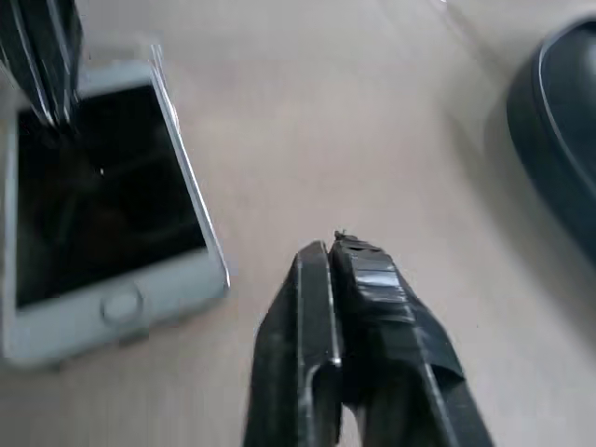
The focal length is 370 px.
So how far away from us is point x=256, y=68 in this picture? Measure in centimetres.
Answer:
18.5 cm
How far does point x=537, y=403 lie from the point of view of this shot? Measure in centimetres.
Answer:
12.2 cm
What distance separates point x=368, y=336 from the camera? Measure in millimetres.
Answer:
61 mm
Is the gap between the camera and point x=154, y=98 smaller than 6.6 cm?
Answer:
no
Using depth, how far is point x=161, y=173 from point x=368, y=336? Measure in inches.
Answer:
4.0 in
